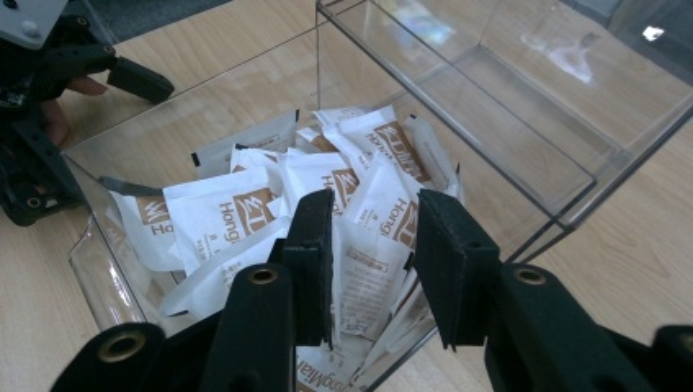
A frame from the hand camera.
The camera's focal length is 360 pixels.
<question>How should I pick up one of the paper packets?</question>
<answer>Pinch a single packet gently by a raised edge so it doesn't tear or drag others along.</answer>
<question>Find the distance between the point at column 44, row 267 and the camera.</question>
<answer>218 millimetres</answer>
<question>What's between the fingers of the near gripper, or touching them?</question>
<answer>Nothing clearly gripped; jaws open over the packets</answer>
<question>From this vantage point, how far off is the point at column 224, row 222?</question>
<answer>167 millimetres</answer>
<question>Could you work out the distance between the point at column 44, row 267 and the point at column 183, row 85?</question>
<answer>163 millimetres</answer>
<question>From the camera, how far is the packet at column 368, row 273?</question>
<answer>159 millimetres</answer>
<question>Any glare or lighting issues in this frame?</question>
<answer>The scene is reasonably lit, but there are bright reflections on the clear plastic at the upper right.</answer>
